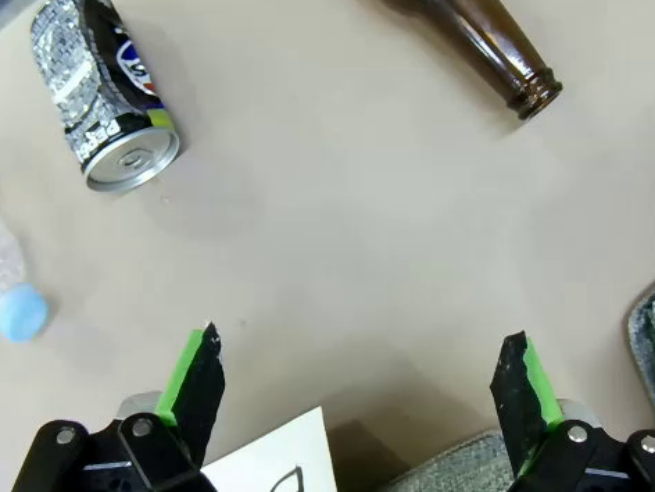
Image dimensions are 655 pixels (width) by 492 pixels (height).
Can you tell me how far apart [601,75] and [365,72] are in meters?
0.125

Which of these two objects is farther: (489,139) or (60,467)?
(489,139)

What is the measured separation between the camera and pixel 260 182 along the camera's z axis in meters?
0.249

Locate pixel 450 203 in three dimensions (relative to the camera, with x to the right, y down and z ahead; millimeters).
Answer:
(59, -20, 233)

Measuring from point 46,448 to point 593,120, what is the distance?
25.8 centimetres

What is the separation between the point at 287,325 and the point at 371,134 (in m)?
0.103

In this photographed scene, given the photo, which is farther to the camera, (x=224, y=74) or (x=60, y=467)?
(x=224, y=74)

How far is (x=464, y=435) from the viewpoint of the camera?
227mm

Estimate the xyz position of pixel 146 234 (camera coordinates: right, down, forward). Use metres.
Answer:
(-0.098, -0.006, 0.260)

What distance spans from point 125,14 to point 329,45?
0.138m

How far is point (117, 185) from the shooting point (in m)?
0.255

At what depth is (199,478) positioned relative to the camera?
0.259 ft

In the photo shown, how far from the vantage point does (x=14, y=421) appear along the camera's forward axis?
0.270m

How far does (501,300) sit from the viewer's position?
8.91 inches

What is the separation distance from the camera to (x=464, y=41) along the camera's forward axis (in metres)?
0.227

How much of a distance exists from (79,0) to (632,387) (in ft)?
1.181

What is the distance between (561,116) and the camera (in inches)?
8.92

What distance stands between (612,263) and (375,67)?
0.155 metres

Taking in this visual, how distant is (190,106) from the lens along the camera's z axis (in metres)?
0.259

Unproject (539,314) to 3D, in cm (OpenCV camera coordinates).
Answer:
(10.1, 3.3, 22.3)

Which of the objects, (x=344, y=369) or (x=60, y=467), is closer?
(x=60, y=467)
